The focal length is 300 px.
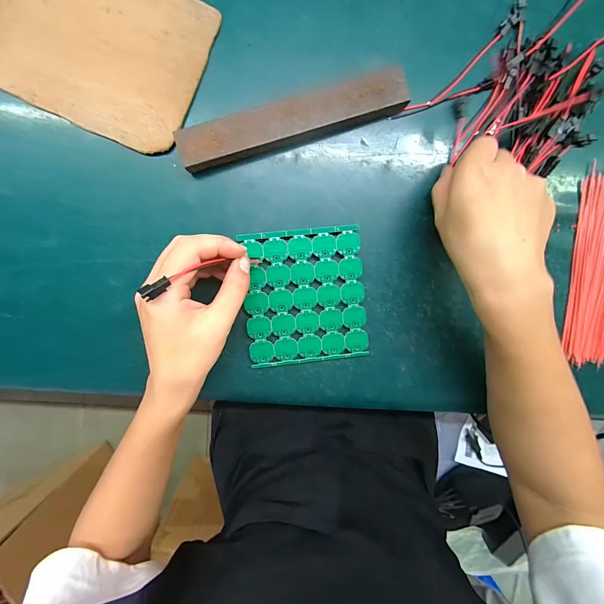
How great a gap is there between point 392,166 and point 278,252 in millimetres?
130

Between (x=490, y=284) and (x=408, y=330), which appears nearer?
(x=490, y=284)

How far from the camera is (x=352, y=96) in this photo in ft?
0.798

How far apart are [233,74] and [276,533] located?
1.260 ft

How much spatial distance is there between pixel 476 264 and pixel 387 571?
22.3cm

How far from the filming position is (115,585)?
9.80 inches

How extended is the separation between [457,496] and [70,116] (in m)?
0.892

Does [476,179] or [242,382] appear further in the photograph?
[242,382]

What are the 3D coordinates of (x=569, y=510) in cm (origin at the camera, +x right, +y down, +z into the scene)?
(20.6, 16.0, 23.5)

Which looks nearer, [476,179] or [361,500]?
[476,179]

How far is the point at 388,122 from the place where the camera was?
0.265 meters

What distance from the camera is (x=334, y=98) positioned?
243mm

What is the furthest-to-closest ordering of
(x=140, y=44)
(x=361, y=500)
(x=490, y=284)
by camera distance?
(x=361, y=500)
(x=140, y=44)
(x=490, y=284)

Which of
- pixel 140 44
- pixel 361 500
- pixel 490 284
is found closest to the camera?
pixel 490 284

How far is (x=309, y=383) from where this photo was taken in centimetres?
29.0

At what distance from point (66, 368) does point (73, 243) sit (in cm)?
11.9

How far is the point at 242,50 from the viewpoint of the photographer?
0.251 metres

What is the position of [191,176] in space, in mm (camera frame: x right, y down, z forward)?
(-96, -109, 261)

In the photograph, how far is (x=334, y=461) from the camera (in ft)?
1.176

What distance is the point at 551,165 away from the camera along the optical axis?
271 mm

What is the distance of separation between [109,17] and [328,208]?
0.231 m

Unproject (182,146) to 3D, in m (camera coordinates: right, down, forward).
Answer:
(-0.096, -0.126, 0.241)

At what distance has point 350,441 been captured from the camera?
1.265 ft
